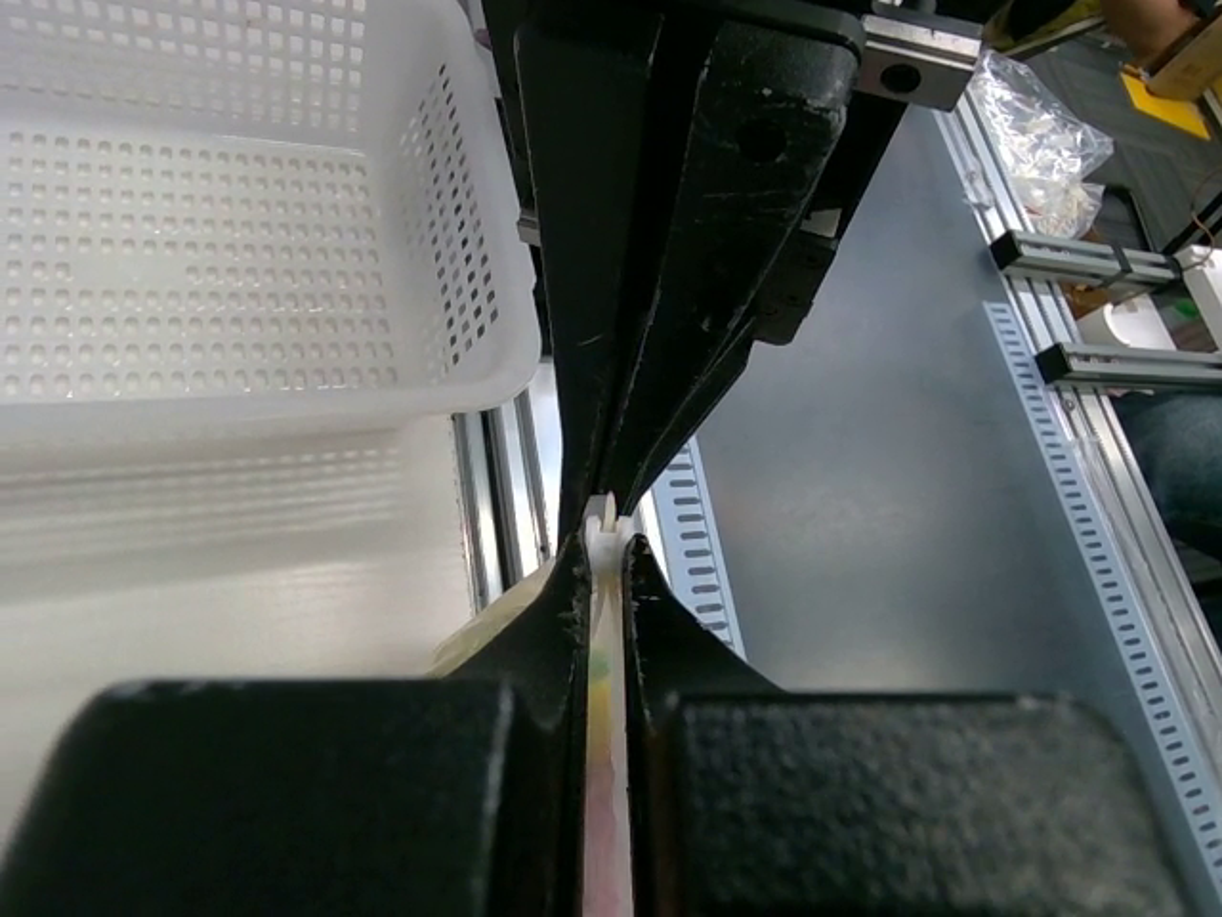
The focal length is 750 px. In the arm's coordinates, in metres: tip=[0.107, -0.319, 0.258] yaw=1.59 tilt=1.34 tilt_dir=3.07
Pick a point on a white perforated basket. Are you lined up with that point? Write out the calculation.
White perforated basket: at (231, 213)
Spot straight below the gripper: (420, 710)
Offset right in the image ≈ -0.136 m
Offset up in the image ≈ 0.265 m
Image right, in the arm's axes = (cos(yaw), sin(yaw)) = (cos(1.59), sin(1.59)) = (-0.019, 1.000)
Image up, in the arm's axes = (-sin(yaw), cos(yaw)) = (-1.000, -0.019)
Move = offset right × image right + offset up × image up = -0.136 × (-0.019, 1.000) + 0.265 × (-1.000, -0.019) = (-0.262, -0.141) m
Target = tip + move = (0.107, -0.319) + (-0.262, -0.141) = (-0.155, -0.460) m
Distance to move = √((-0.262)² + (-0.141)²) = 0.298 m
Lined up (within 0.02 m)? 0.298 ≥ 0.02, so no
